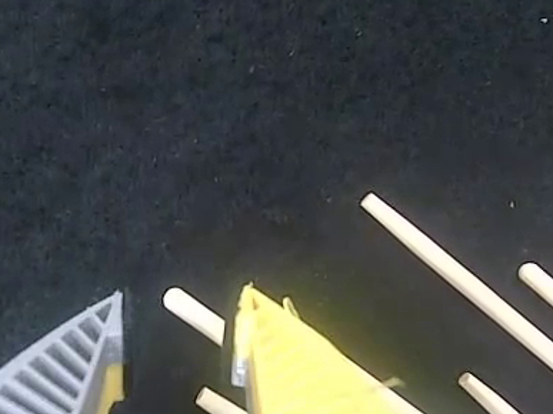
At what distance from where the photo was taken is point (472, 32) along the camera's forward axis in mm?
208

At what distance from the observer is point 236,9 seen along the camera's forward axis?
0.622 feet

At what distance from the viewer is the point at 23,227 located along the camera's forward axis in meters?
0.159

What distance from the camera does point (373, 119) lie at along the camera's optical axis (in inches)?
7.56

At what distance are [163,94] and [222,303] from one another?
5.9cm

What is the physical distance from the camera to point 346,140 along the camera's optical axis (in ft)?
0.618

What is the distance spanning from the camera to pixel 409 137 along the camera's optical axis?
0.194 m

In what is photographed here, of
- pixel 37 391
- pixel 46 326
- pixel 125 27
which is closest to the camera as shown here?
pixel 37 391

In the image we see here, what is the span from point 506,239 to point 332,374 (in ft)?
0.318

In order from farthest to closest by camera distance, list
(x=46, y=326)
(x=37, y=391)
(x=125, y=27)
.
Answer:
1. (x=125, y=27)
2. (x=46, y=326)
3. (x=37, y=391)

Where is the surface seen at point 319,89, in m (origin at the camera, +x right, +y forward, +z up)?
(0.012, 0.190, 0.034)

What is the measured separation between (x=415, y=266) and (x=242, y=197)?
5.1 centimetres

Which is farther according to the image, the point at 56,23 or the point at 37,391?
the point at 56,23

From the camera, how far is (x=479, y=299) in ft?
0.609

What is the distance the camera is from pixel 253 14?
19.1 cm

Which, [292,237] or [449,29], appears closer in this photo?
[292,237]

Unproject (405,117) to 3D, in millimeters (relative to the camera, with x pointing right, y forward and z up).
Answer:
(37, 195, 26)

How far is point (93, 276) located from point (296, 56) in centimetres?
8.6

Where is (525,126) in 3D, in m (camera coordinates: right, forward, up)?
(0.073, 0.204, 0.024)

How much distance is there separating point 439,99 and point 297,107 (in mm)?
43

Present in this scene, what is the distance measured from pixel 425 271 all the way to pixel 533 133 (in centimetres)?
5.6

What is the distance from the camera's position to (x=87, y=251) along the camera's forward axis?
16.2 centimetres

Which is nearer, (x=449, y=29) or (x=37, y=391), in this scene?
(x=37, y=391)
